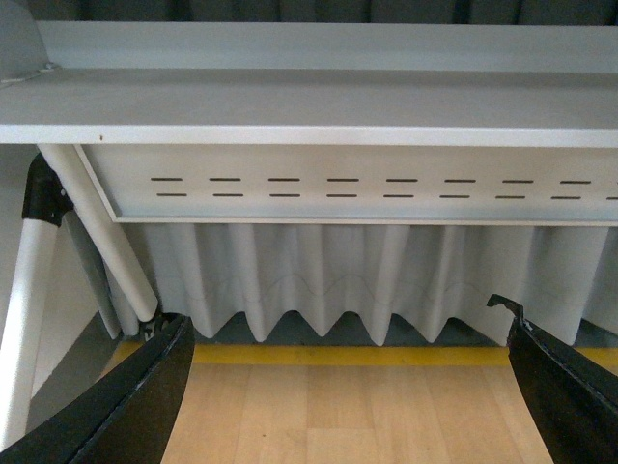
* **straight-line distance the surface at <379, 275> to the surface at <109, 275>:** 515 millimetres
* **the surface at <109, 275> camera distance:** 735 millimetres
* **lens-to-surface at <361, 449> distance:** 636 millimetres
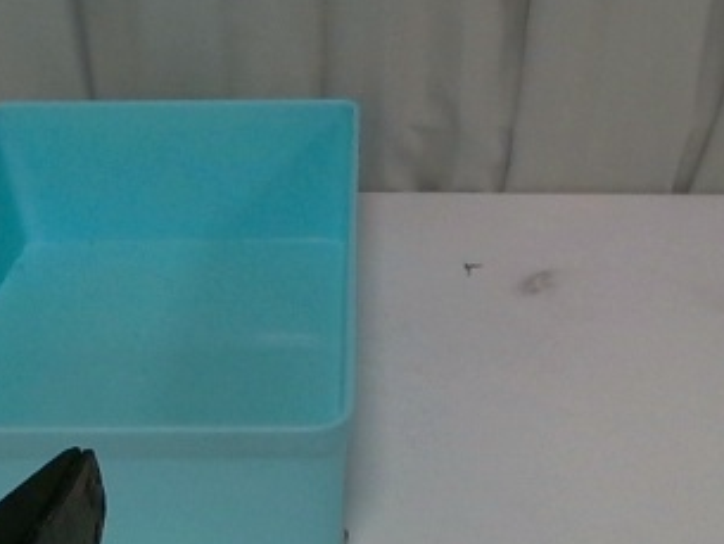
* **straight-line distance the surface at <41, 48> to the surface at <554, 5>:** 333 millimetres
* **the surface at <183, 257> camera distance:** 632 millimetres
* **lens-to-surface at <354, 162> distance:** 537 millimetres
